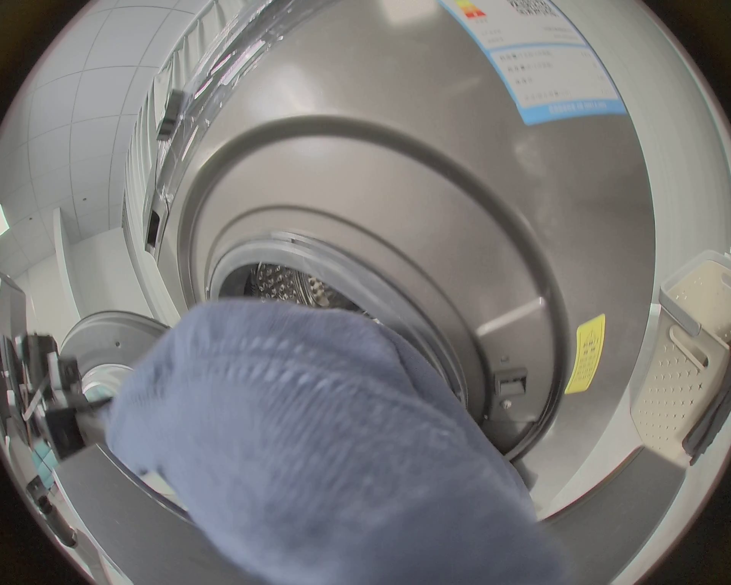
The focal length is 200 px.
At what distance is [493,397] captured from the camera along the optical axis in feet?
0.37

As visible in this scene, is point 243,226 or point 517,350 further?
point 243,226

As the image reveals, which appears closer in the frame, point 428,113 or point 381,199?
point 428,113

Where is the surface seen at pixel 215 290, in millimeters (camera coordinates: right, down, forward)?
(-168, 0, 188)

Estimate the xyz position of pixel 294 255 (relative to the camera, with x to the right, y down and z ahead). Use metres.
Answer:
(-0.046, -0.023, 0.123)

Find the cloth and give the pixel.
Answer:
[320, 450]

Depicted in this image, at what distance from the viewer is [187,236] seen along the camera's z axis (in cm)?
18.1

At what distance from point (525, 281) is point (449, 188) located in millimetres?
57

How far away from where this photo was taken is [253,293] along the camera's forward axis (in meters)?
0.26

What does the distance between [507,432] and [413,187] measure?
19.2 centimetres

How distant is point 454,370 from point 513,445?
0.11m

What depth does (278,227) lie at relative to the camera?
0.13 metres

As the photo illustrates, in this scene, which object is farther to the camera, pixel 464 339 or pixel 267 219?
pixel 267 219

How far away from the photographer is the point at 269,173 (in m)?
0.11

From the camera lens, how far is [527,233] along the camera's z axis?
0.07 m

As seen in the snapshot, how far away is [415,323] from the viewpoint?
11.1 cm

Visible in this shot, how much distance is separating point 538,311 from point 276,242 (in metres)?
0.16

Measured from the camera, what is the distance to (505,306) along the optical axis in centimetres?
8.9
